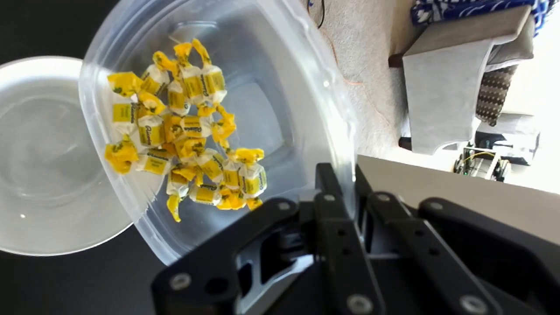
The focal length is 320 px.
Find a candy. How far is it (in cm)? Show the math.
Pixel: (204, 195)
Edge pixels: (189, 190), (221, 196)
Span in the image = sqrt((221 - 189)^2 + (196 - 190)^2) = 33 px
Real span: about 2.2 cm
Distance from the camera = focal length * real span / span in the image = 320 * 2.2 / 33 = 21.3 cm
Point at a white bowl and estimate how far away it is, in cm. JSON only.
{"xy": [41, 160], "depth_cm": 32.1}
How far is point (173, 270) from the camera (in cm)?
8.9
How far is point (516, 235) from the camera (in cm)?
10.3
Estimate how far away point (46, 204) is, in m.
0.326
